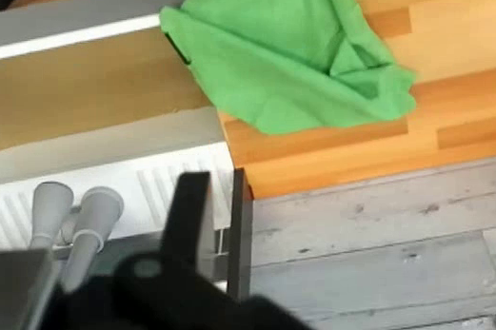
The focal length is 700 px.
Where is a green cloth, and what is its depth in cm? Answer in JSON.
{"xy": [288, 58], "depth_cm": 69.4}
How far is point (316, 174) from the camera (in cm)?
78.5
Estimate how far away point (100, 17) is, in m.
0.778
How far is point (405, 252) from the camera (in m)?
0.669
